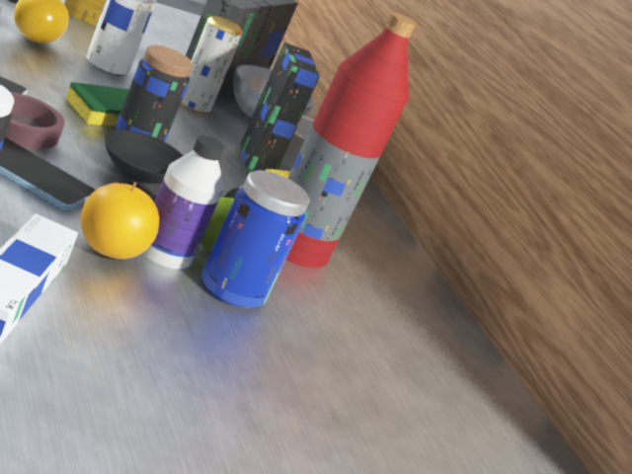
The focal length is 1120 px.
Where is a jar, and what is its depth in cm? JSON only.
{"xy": [255, 239], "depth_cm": 114.6}
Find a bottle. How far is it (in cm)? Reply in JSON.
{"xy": [350, 138], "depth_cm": 126.4}
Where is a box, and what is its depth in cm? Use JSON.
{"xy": [279, 109], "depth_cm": 147.1}
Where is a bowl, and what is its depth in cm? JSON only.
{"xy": [140, 155], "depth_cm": 140.1}
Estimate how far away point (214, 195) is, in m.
1.17
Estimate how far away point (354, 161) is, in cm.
127.7
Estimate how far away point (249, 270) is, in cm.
116.1
